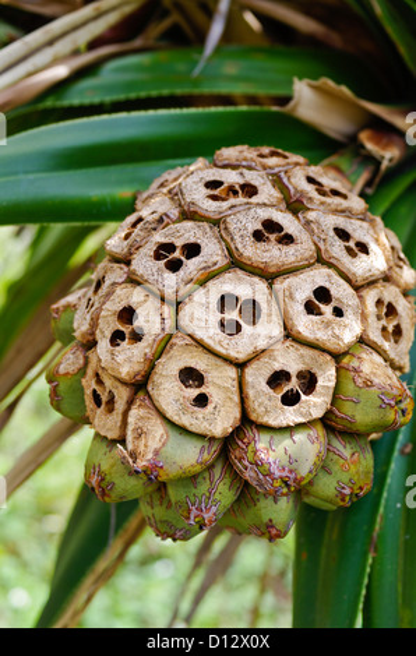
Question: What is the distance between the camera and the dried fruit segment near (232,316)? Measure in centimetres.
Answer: About 44.6 cm from the camera.

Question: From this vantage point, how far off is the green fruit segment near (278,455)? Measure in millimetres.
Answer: About 441 mm from the camera.

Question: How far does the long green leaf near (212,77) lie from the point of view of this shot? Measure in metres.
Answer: Roughly 0.619 m from the viewpoint.

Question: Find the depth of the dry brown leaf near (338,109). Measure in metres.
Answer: The depth is 0.587 m.

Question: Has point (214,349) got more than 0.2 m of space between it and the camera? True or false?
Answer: true

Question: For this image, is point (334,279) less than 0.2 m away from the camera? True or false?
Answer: false

